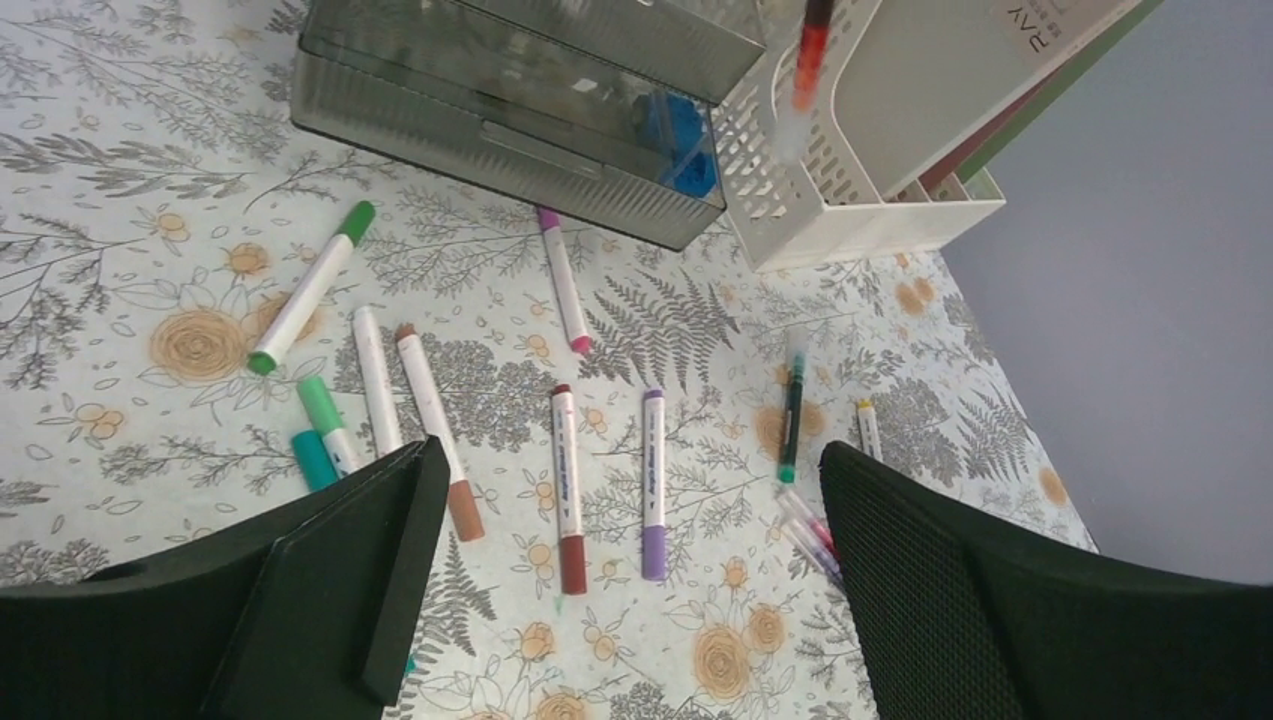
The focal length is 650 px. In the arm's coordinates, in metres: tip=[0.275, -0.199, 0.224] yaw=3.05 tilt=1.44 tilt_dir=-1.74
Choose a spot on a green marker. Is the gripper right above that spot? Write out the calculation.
Green marker: pixel (315, 284)
Going straight down, the gripper lands at: (410, 605)
Error right in the image ~ -0.080 m
Error up in the image ~ 0.153 m
Image right, in the arm's axes = (cos(yaw), sin(yaw)) = (cos(3.05), sin(3.05)) = (-0.996, 0.091)
Image up, in the arm's axes = (-sin(yaw), cos(yaw)) = (-0.091, -0.996)
Move = error right * image right + error up * image up = -0.080 * (-0.996, 0.091) + 0.153 * (-0.091, -0.996) = (0.066, -0.160) m
New position = tip + move = (0.275, -0.199) + (0.066, -0.160) = (0.341, -0.359) m
Length of the move = sqrt(0.066**2 + (-0.160)**2) = 0.173 m
Lined up (within 0.02 m)? 0.173 >= 0.02, so no
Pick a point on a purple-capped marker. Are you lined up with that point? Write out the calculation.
Purple-capped marker: pixel (652, 465)
Going straight down, the gripper lands at: (410, 605)
Error right in the image ~ 0.130 m
Error up in the image ~ 0.095 m
Image right, in the arm's axes = (cos(yaw), sin(yaw)) = (cos(3.05), sin(3.05)) = (-0.996, 0.091)
Image up, in the arm's axes = (-sin(yaw), cos(yaw)) = (-0.091, -0.996)
Move = error right * image right + error up * image up = 0.130 * (-0.996, 0.091) + 0.095 * (-0.091, -0.996) = (-0.138, -0.083) m
New position = tip + move = (0.275, -0.199) + (-0.138, -0.083) = (0.137, -0.282) m
Length of the move = sqrt((-0.138)**2 + (-0.083)**2) = 0.161 m
Lined up (within 0.02 m)? 0.161 >= 0.02, so no
